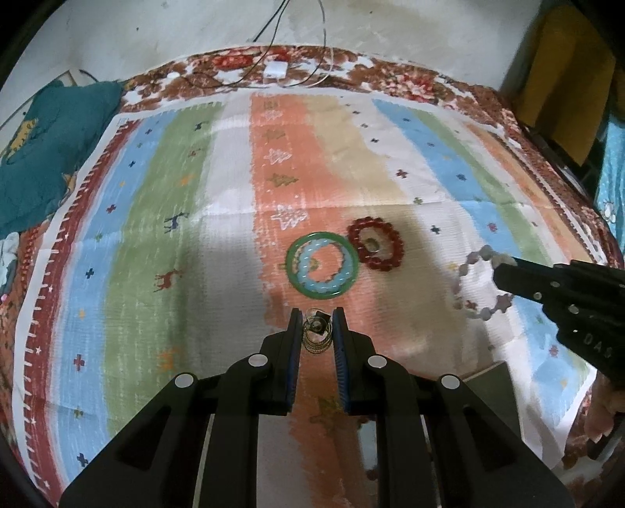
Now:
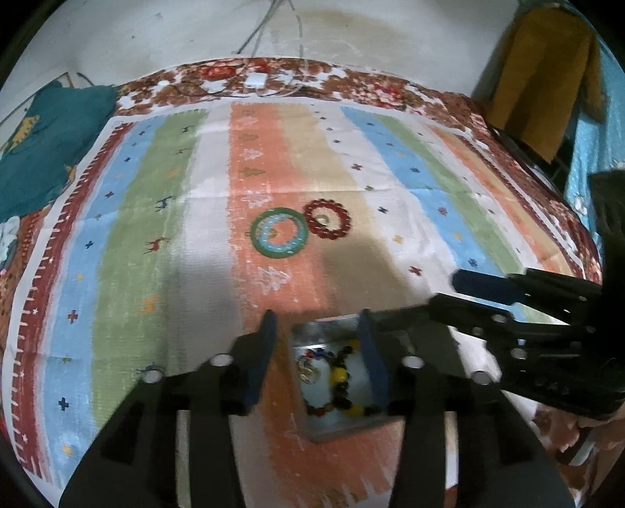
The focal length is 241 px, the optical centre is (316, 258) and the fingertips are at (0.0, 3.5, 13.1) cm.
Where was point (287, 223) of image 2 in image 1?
[329, 250]
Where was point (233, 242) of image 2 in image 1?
[265, 278]
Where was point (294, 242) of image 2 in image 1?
[341, 278]
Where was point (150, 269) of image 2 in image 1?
[162, 314]
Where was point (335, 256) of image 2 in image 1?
[390, 294]
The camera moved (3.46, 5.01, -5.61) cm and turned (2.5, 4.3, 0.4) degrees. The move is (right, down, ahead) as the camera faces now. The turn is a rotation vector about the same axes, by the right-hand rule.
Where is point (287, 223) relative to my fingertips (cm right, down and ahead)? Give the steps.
Same point in image 1: (329, 250)
Lens distortion: small
With the camera's turn undone = (329, 250) rotated by (-2.5, -4.3, -0.4) degrees = (311, 260)
Shift in y = 260 - 223 = 37 px
Pixels from centre = 260 - 258 = 2 px
Depth = (focal length × move down - pixels from centre × move ahead) / shift = (241 × 5.01 - 2 × (-5.61)) / 37 = (1207.41 - (-11.22)) / 37 = 1218.63 / 37 = 32.9 cm
Right of the camera = (x - centre x) × depth / focal length = (287 - 316) × 32.9 / 241 = -4.0 cm
Down from the camera = (y - centre y) × depth / focal length = (223 - 258) × 32.9 / 241 = -4.8 cm
Offset = (right, down, depth) - fingertips = (-4.0, -4.8, 32.9) - (0.0, 3.5, 13.1) = (-4.0, -8.3, 19.8) cm
Would closing now pinch that exact spot? no
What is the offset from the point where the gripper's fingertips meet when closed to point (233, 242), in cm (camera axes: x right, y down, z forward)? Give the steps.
Same point in image 1: (265, 278)
Lens distortion: small
With the camera's turn undone = (265, 278) rotated by (-2.5, -4.3, -0.4) degrees = (246, 290)
Shift in y = 290 - 242 = 48 px
Pixels from centre = 290 - 258 = 32 px
Depth = (focal length × move down - pixels from centre × move ahead) / shift = (241 × 5.01 - 32 × (-5.61)) / 48 = (1207.41 - (-179.52)) / 48 = 1386.93 / 48 = 28.9 cm
Right of the camera ≈ -10.4 cm
Down from the camera ≈ -1.9 cm
Offset = (right, down, depth) - fingertips = (-10.4, -1.9, 28.9) - (0.0, 3.5, 13.1) = (-10.4, -5.4, 15.8) cm
Would closing now pinch that exact spot? no
